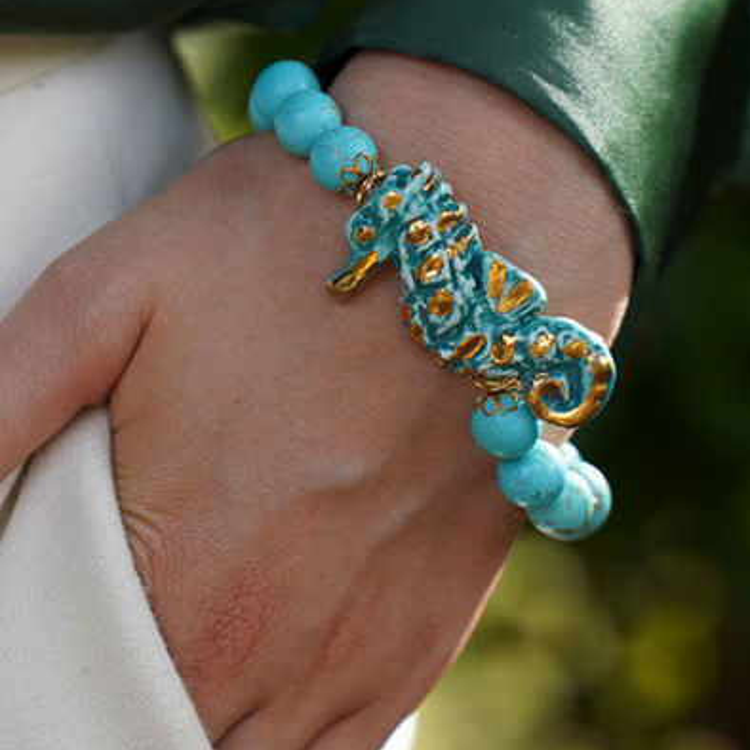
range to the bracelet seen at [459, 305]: 0.315 m
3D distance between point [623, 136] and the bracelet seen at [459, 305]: 0.043 m
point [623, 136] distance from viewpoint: 0.334 m
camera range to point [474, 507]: 0.340 m
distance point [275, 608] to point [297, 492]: 0.019 m
